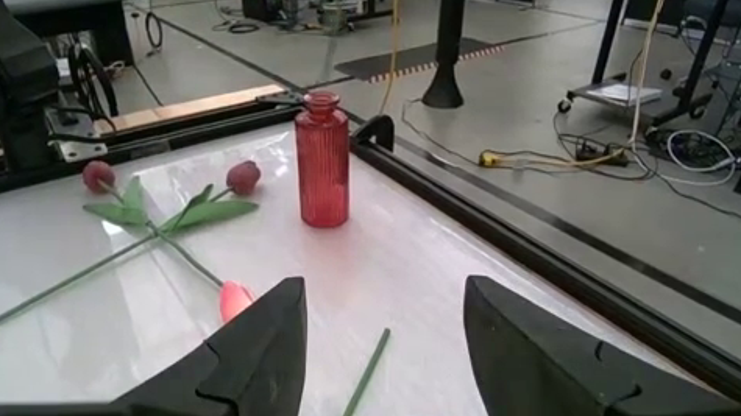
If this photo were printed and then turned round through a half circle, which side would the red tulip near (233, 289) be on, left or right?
right

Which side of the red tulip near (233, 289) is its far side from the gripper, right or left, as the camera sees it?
left

